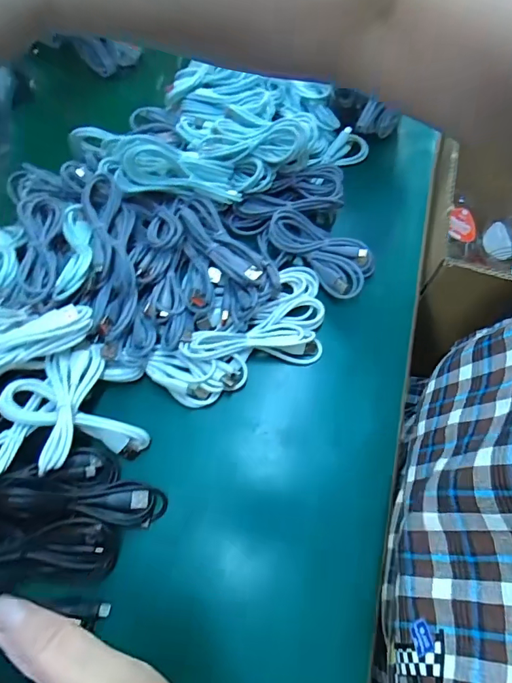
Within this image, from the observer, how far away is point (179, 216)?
413 millimetres

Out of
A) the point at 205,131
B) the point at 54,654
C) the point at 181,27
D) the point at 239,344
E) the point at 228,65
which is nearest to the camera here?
the point at 54,654

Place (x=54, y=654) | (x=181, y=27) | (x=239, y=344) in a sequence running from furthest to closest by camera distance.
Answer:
(x=239, y=344), (x=181, y=27), (x=54, y=654)

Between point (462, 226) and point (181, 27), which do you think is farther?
point (462, 226)

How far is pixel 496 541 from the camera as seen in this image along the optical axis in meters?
0.206

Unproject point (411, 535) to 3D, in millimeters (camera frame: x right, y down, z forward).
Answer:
(85, 106, 237)

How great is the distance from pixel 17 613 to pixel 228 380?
0.220m

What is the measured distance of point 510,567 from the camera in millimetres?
198

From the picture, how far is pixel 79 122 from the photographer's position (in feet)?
2.197

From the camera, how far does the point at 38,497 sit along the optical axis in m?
0.314

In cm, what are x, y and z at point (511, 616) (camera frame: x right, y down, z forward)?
(11.0, 11.9, 18.8)

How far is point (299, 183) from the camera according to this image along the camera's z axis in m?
0.449

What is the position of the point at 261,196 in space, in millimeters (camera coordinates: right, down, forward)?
(6, -153, 446)

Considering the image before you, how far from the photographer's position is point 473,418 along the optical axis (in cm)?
23.8

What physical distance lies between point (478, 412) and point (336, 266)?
0.715 feet

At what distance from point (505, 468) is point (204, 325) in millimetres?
265

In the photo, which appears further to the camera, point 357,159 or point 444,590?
point 357,159

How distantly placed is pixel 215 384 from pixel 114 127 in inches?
19.37

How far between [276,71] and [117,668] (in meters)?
0.358

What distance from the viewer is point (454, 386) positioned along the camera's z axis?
0.270 m

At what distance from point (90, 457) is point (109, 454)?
16 mm

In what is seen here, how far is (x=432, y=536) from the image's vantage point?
0.227 metres

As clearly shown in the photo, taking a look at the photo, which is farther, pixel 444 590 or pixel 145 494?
pixel 145 494
